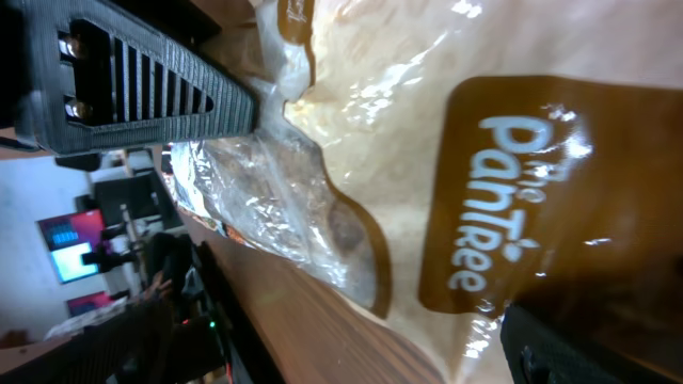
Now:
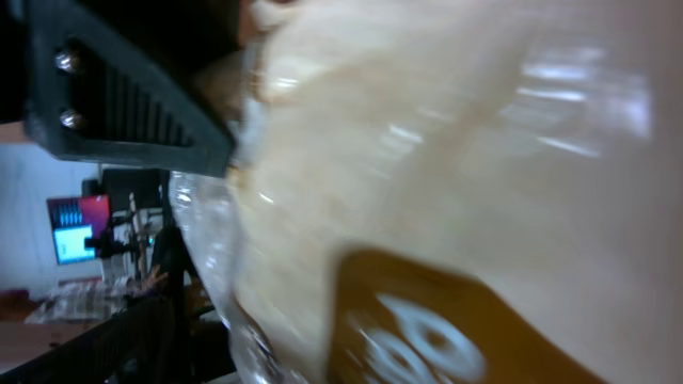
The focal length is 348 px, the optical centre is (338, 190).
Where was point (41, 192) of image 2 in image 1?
[33, 214]
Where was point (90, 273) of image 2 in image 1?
[93, 290]
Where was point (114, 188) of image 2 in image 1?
[106, 201]
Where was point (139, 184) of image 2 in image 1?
[130, 194]
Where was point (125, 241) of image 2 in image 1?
[123, 251]
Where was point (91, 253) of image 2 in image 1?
[92, 268]
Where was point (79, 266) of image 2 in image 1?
[82, 282]
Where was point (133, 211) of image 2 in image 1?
[127, 221]
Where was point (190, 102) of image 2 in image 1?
moved
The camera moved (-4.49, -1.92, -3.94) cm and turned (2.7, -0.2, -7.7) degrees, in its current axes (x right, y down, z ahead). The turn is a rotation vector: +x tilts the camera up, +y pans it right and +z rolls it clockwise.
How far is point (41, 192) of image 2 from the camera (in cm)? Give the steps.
In image 1: (33, 214)
Lens distortion: small
Corrected for the turn = (33, 214) rotated by (-2.7, 0.2, 7.7) degrees = (33, 189)
Shift in x = 33 - 41 = -8 px, too small to triangulate
Depth by eye ~ 293.5 cm
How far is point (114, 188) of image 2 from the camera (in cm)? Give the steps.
In image 1: (106, 201)
Lens distortion: small
Corrected for the turn = (106, 201) rotated by (-2.7, 0.2, 7.7) degrees = (107, 186)
Shift in x = 107 - 114 = -7 px, too small to triangulate
Depth by eye ~ 304.1 cm
